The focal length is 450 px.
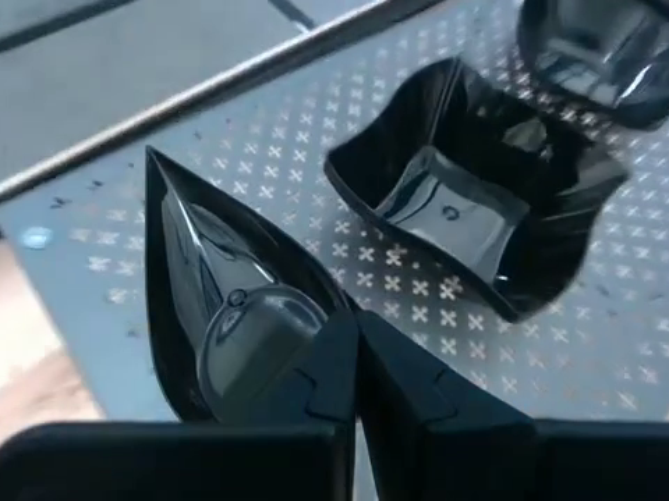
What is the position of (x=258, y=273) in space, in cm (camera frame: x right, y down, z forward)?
(-2.2, 0.7, 12.9)

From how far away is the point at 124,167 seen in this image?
0.183 meters

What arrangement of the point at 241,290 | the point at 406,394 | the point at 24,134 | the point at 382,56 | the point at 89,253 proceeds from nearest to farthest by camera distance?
1. the point at 406,394
2. the point at 241,290
3. the point at 89,253
4. the point at 382,56
5. the point at 24,134

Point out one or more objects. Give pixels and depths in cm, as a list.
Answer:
- squarish plate [471,209]: 19.5 cm
- glossy black leaf-shaped plate [215,301]: 12.5 cm
- rounded plate [598,56]: 24.3 cm

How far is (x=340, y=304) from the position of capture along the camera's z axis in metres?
0.126

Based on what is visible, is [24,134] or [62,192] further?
[24,134]

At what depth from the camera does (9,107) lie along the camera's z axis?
1.296 meters

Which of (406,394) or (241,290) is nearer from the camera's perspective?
(406,394)

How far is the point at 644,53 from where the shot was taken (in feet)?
0.766

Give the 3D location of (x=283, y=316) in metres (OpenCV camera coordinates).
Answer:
(-0.014, 0.018, 0.125)

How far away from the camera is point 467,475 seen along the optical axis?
4.7 cm

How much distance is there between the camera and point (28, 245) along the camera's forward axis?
0.529ft

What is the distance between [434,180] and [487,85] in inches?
1.69

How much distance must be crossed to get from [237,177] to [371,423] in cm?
13.0

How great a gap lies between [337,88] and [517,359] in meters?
0.148

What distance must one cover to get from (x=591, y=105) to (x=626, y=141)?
2.8 cm

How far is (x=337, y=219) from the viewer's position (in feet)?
0.614

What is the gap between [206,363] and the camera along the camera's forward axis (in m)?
0.125
